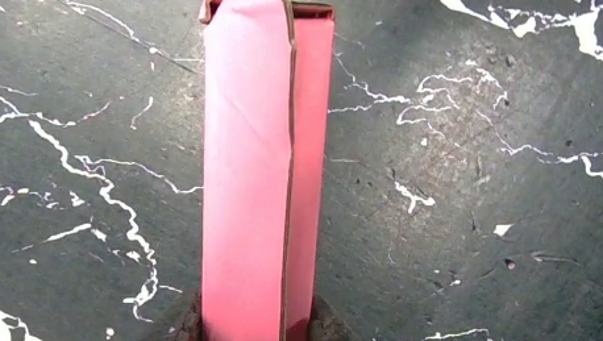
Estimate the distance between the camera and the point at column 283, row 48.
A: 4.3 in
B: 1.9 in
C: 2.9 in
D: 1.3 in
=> A
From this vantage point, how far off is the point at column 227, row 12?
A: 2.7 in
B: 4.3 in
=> B
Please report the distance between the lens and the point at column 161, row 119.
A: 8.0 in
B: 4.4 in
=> A
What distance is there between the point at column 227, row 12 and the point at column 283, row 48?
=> 0.5 in.
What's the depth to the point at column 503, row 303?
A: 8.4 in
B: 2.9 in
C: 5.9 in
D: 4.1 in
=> A
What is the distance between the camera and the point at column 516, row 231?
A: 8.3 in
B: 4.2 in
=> A
